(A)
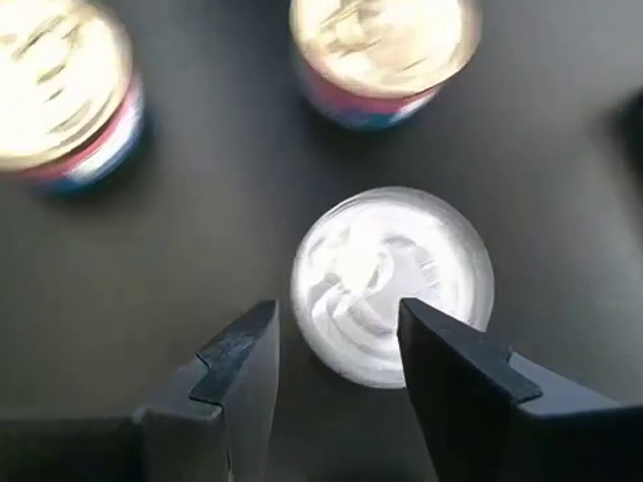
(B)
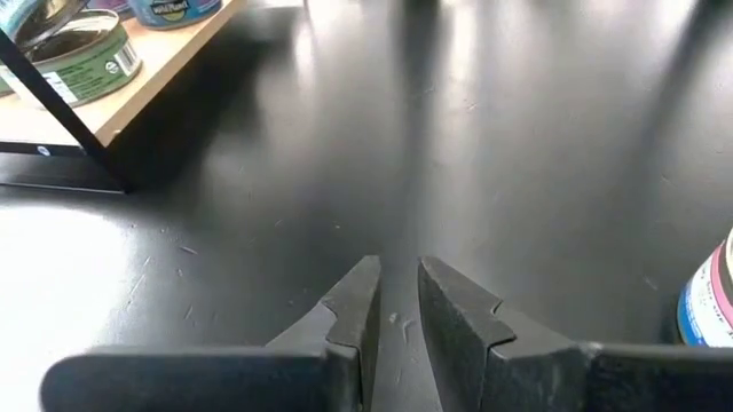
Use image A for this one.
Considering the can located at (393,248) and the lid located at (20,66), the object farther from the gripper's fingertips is the lid.
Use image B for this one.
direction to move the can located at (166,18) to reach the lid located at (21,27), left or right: left
